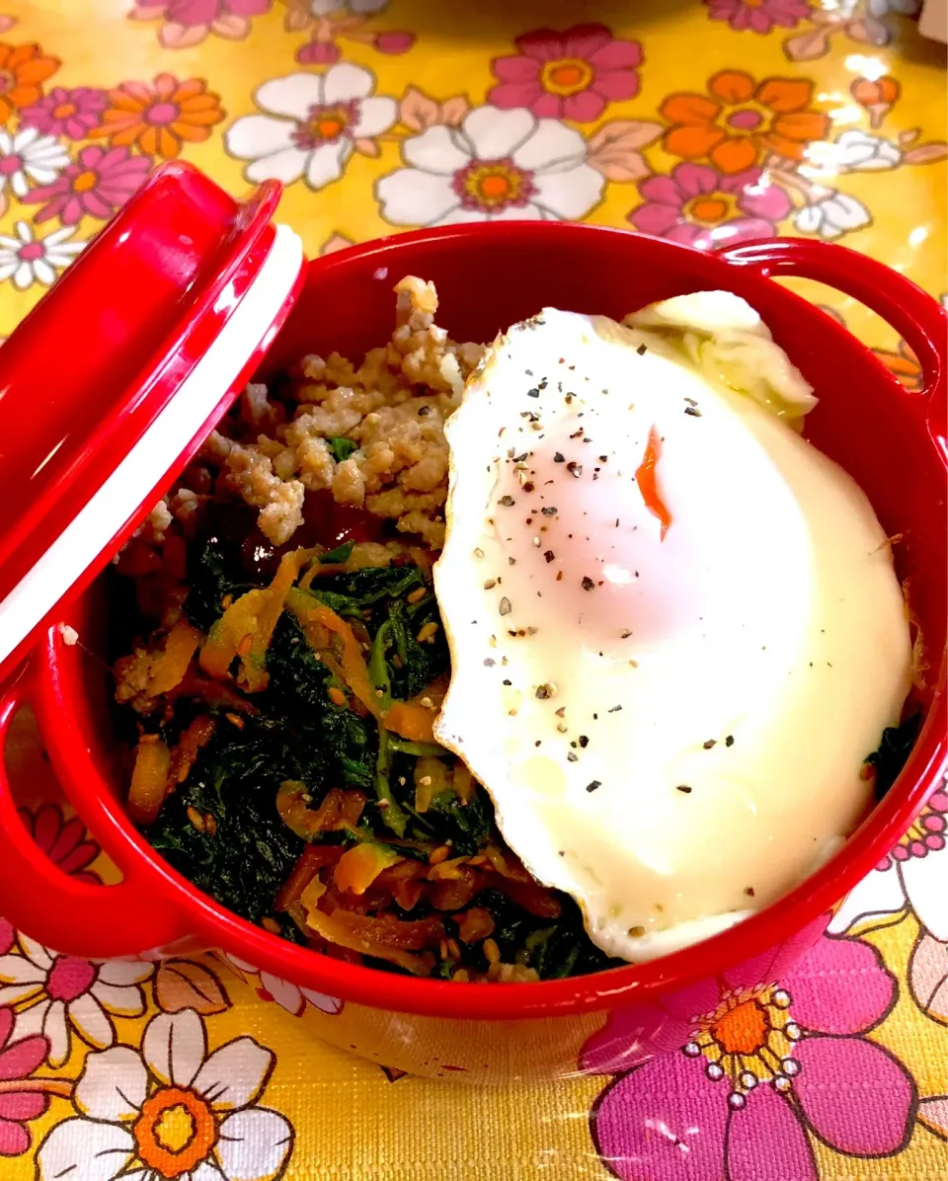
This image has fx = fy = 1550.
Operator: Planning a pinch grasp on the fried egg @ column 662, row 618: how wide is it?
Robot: 7.7 centimetres.
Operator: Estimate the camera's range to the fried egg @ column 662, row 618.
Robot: 26.2 centimetres.
